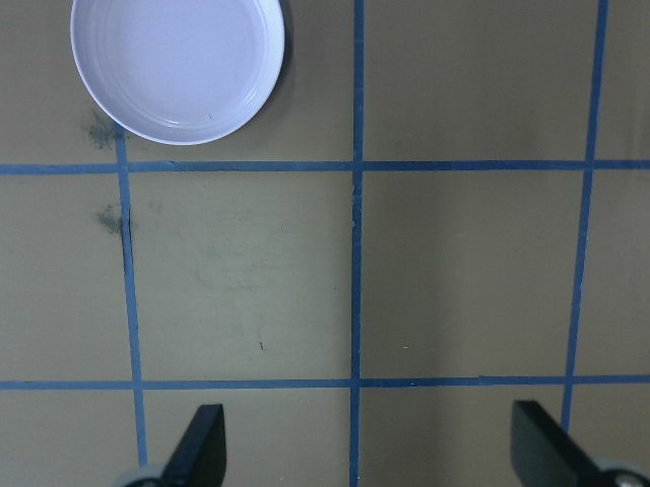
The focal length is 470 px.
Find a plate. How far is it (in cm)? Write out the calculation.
Location: (181, 71)
Opposite edges: (79, 72), (278, 72)
Apparent span = 278 - 79 = 199 px
Actual span ≈ 18.7 cm
Distance = focal length × actual span / apparent span = 470 × 18.7 / 199 = 44.2 cm
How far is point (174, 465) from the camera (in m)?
0.11
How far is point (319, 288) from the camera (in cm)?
50.8
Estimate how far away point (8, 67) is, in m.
0.47
